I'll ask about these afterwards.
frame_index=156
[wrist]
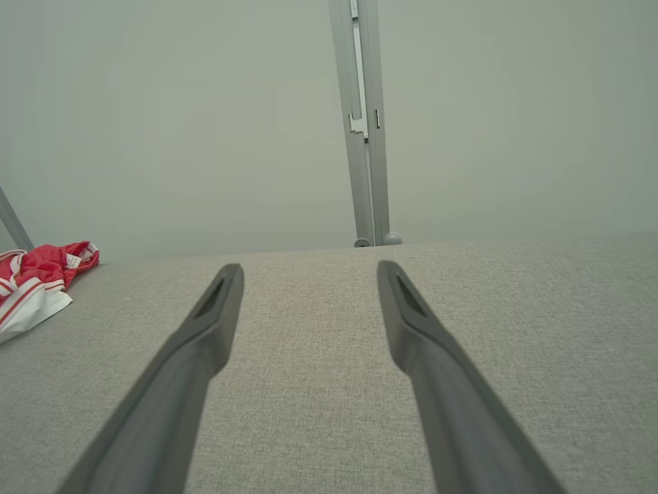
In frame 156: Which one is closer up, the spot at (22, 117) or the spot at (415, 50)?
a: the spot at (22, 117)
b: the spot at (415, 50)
b
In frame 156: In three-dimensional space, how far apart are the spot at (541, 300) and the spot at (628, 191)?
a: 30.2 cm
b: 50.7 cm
b
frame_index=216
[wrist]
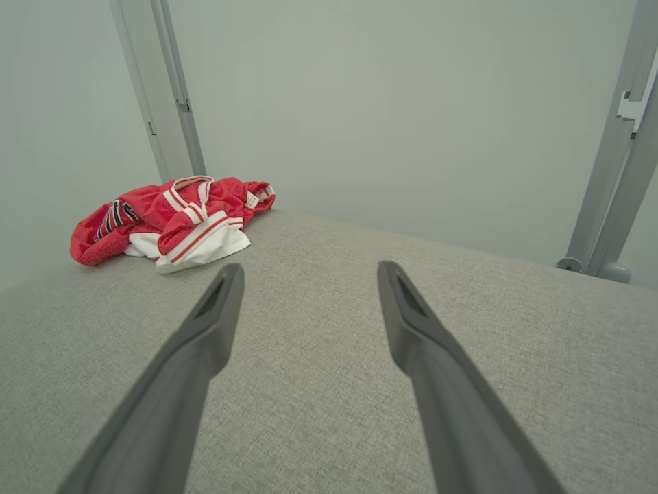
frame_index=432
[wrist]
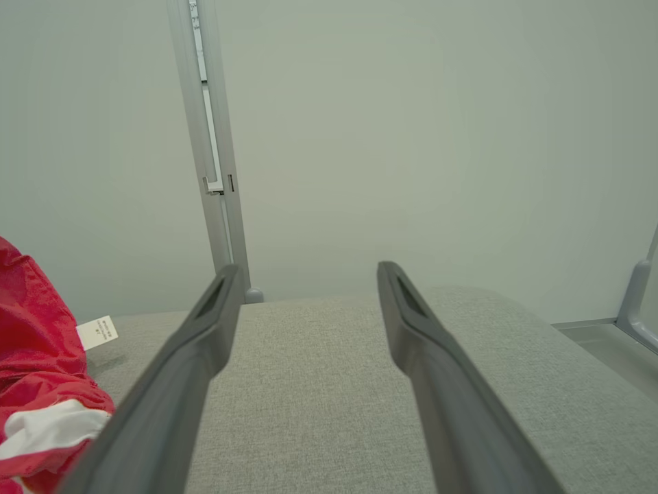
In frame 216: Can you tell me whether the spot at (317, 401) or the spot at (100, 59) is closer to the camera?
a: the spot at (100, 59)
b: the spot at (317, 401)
b
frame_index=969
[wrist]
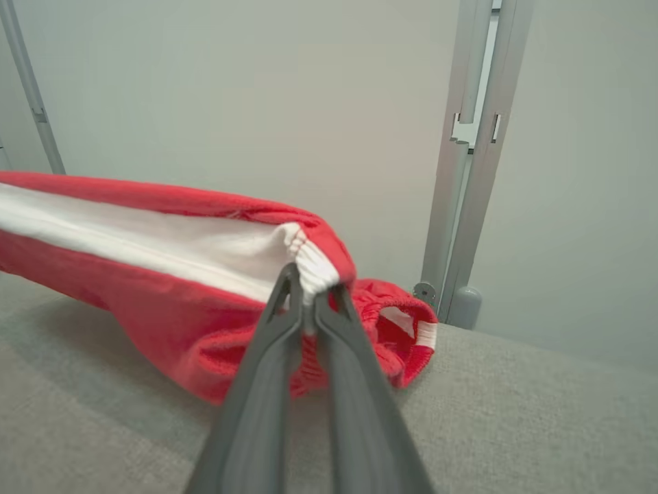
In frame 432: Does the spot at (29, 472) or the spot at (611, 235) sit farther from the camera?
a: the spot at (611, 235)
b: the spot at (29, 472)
a
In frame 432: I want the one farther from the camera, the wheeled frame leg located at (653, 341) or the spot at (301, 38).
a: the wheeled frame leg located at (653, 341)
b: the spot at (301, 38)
a
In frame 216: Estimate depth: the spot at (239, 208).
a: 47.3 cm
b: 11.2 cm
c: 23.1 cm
a
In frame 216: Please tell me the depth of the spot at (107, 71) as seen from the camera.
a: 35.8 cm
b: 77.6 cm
b
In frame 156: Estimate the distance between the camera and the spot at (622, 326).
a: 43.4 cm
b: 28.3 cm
b
